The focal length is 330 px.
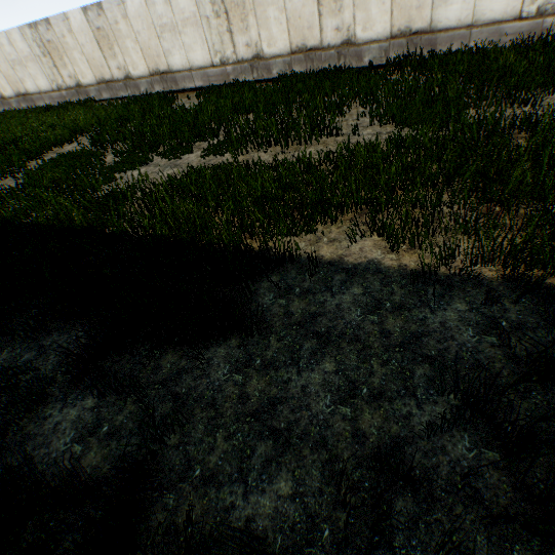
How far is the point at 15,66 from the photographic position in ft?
62.2

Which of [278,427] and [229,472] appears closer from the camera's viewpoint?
[229,472]

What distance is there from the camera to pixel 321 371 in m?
2.87

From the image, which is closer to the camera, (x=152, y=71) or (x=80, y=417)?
(x=80, y=417)

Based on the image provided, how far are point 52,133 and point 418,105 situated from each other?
38.2 ft

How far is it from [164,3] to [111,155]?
8361 mm

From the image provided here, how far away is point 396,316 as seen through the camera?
124 inches

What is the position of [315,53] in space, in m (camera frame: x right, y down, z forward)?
(1.44, -8.32, 12.19)

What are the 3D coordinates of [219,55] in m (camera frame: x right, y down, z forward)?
(-2.41, -9.23, 13.79)

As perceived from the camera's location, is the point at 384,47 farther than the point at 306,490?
Yes

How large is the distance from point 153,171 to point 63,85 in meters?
16.0

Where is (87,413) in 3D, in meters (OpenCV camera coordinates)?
(-1.71, 1.24, 3.04)

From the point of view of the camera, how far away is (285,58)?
1274 cm

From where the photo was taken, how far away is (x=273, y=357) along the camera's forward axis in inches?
122

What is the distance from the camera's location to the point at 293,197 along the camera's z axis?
206 inches

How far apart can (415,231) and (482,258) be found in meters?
0.76

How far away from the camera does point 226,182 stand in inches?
237

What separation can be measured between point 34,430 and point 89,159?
8127mm

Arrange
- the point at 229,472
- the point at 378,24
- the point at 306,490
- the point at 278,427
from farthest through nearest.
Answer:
the point at 378,24 → the point at 278,427 → the point at 229,472 → the point at 306,490

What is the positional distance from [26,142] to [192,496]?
14.2 m

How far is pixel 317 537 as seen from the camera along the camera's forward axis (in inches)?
78.9

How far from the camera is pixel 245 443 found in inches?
99.6

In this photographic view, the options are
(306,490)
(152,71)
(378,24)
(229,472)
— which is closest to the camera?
(306,490)
